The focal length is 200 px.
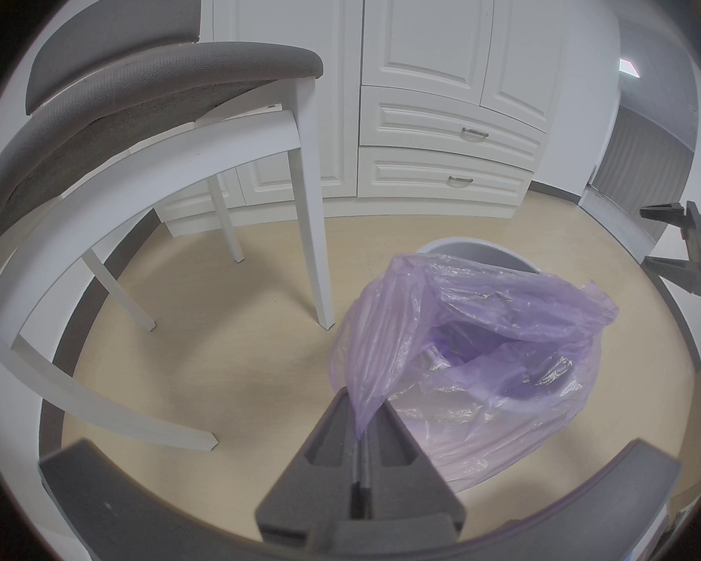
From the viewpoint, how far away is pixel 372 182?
0.665 meters

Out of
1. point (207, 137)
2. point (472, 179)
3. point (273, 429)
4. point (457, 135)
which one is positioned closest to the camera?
point (207, 137)

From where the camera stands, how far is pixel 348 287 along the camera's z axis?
51.4 cm

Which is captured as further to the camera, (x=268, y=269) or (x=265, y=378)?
(x=268, y=269)

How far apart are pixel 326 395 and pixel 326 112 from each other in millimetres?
709

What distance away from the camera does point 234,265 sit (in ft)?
1.890

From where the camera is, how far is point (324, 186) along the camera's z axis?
0.660m

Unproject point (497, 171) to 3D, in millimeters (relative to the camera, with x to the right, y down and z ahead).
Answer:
(586, -443, 634)

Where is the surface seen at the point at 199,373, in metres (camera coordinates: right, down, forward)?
(-0.324, 0.195, 0.346)

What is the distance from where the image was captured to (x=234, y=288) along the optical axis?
1.676 feet

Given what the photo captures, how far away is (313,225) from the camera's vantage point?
25.0 cm

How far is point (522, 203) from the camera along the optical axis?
1.014m

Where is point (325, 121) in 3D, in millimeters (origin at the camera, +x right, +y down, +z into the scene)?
(-76, -467, 499)

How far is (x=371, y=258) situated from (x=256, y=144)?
47.7cm

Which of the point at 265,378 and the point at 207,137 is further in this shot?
the point at 265,378

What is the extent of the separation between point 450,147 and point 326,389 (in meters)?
0.796

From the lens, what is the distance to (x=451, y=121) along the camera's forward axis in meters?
0.502

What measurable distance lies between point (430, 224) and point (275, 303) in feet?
2.046

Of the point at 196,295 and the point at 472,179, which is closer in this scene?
the point at 196,295

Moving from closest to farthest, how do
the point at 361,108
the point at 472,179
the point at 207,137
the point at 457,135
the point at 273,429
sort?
1. the point at 207,137
2. the point at 273,429
3. the point at 361,108
4. the point at 457,135
5. the point at 472,179

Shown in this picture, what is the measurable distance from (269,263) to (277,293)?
12.9 centimetres

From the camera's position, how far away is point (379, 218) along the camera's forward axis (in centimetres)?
75.9

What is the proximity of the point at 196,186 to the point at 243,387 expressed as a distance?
679 millimetres
